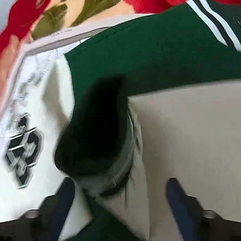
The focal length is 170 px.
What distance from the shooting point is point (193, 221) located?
66 millimetres

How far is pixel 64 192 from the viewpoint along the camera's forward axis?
0.304 feet

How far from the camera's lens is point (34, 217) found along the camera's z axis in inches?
2.62

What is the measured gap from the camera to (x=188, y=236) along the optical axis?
6.6 cm

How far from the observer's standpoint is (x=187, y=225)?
2.76 inches

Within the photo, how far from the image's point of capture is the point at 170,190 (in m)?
0.097

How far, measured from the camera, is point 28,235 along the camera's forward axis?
0.054 meters
